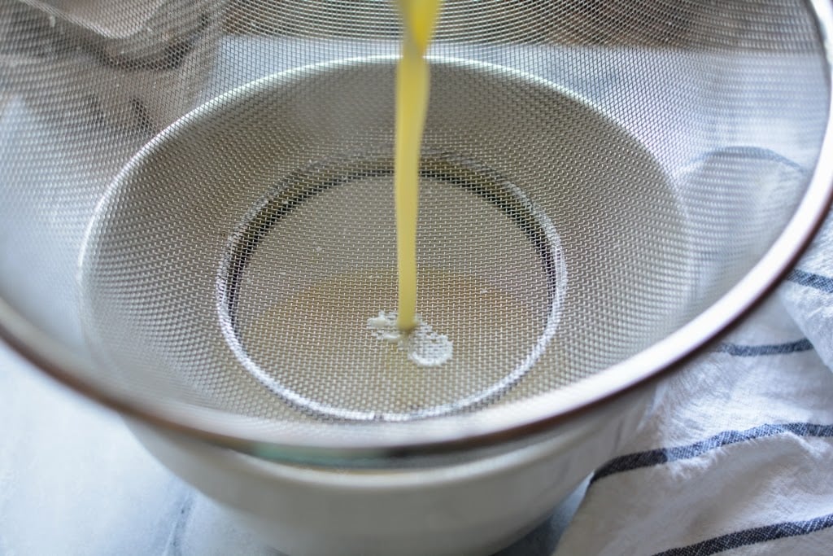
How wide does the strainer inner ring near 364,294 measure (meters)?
0.095 meters
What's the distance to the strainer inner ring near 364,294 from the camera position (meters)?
0.351 meters
